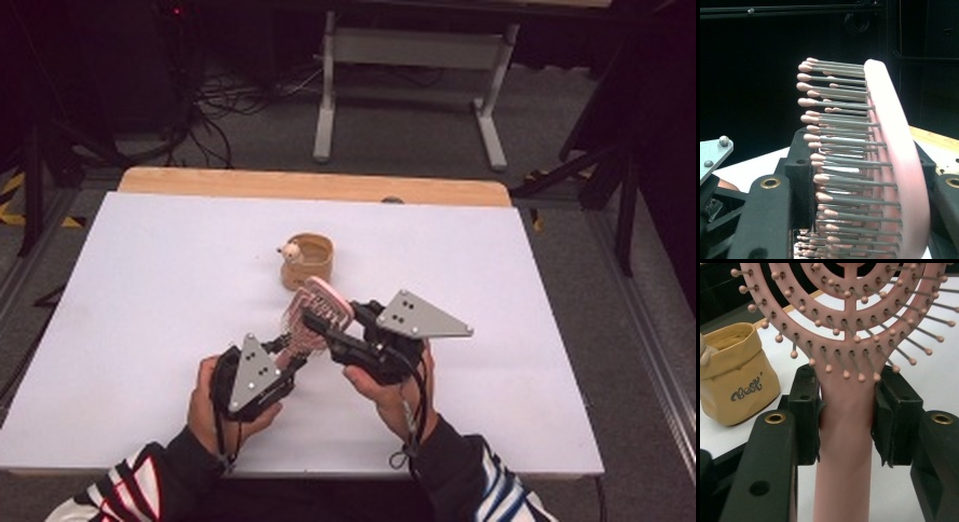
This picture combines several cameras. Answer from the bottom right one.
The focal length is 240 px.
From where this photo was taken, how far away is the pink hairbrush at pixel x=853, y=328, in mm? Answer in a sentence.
Measured from the camera, the pink hairbrush at pixel x=853, y=328 is 89mm away.
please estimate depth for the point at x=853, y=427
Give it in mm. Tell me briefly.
The point at x=853, y=427 sits 93mm from the camera.
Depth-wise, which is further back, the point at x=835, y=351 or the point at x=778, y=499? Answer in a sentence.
In this photo, of the point at x=835, y=351 and the point at x=778, y=499, the more distant one is the point at x=835, y=351.
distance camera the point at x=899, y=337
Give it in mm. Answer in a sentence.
The z-distance from the camera to the point at x=899, y=337 is 89mm.
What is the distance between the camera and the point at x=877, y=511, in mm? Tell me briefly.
The point at x=877, y=511 lies at roughly 147mm from the camera.
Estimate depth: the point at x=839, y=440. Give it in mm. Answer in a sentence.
The camera's distance to the point at x=839, y=440 comes out to 93mm.
